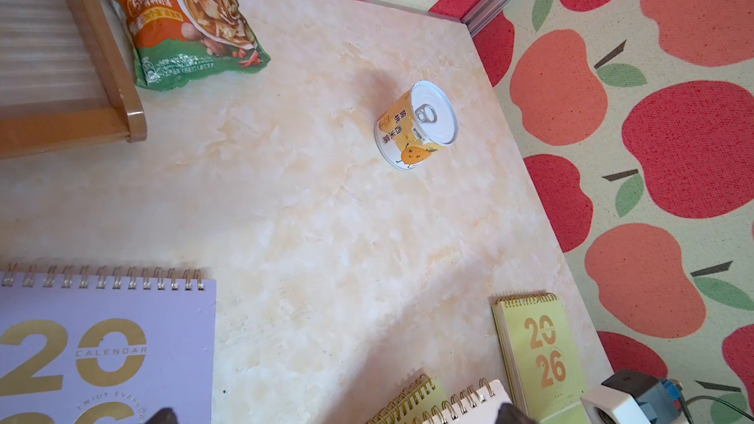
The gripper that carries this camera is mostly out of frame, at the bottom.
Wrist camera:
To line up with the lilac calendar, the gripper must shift left.
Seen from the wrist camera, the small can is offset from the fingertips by 9.0 centimetres right.
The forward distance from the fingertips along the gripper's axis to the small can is 29.5 centimetres.
